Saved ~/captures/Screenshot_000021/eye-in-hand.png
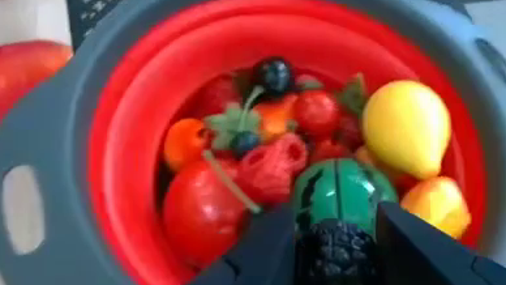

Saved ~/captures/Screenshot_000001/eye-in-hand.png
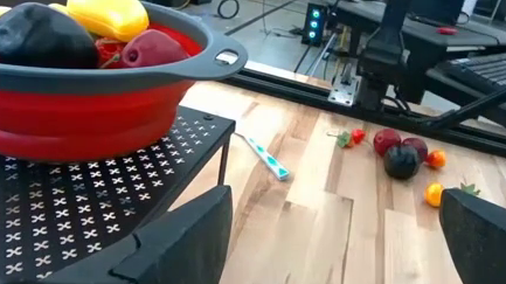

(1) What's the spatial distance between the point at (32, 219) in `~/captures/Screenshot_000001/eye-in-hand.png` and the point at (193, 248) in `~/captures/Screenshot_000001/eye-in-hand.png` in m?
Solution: roughly 0.171 m
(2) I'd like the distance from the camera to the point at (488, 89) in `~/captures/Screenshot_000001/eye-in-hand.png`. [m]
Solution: I'd estimate 0.693 m.
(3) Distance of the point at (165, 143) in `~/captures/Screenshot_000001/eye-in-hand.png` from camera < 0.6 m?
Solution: yes
